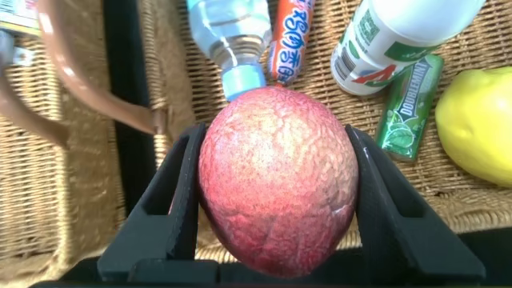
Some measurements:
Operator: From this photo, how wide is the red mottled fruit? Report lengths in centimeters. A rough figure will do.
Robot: 6 centimetres
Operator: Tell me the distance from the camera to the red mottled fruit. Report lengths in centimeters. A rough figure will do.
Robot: 9 centimetres
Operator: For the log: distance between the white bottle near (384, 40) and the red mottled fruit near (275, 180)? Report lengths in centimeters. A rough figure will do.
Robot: 10 centimetres
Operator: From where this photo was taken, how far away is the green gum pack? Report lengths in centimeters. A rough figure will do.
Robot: 19 centimetres
